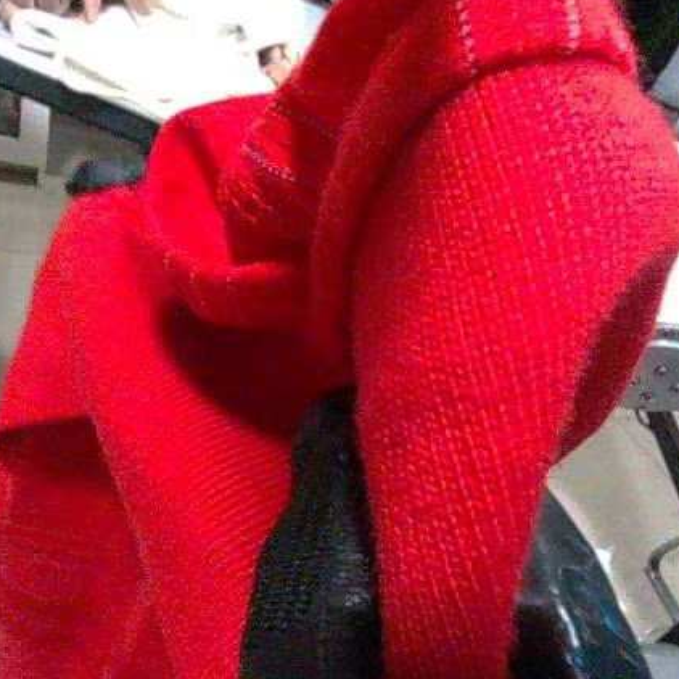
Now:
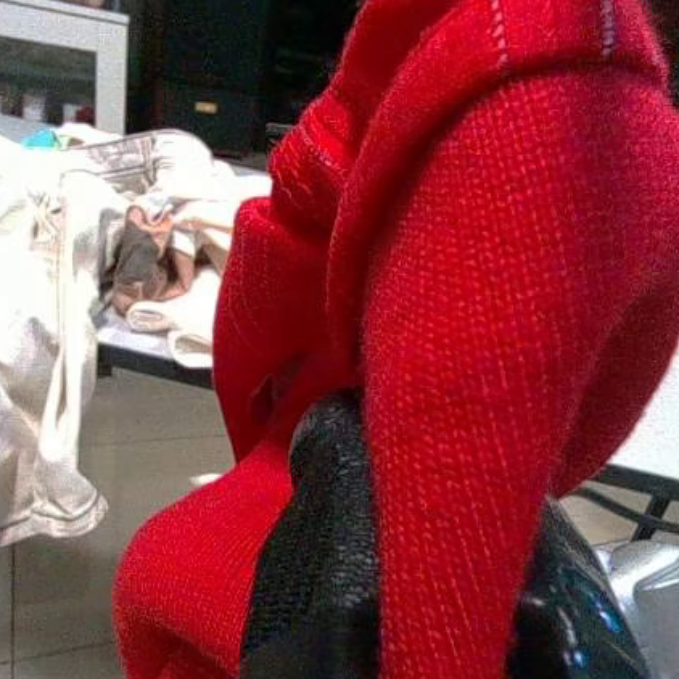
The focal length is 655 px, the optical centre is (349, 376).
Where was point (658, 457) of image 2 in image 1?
hidden
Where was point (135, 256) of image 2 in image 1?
out of view
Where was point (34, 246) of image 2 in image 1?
out of view
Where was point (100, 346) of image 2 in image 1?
out of view
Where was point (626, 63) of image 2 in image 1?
on the gripper
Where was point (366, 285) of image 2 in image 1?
on the gripper
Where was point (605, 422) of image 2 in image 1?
on the gripper
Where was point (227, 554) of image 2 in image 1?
on the gripper
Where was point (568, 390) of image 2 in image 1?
on the gripper
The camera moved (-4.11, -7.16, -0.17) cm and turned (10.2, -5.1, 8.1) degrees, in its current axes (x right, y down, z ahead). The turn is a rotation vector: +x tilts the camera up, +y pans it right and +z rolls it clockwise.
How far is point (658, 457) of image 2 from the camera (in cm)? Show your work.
Match in image 1: hidden, so can't triangulate
Depth: about 46.5 cm
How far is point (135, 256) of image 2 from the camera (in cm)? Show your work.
Match in image 1: out of view, so can't triangulate
Depth: about 47.9 cm
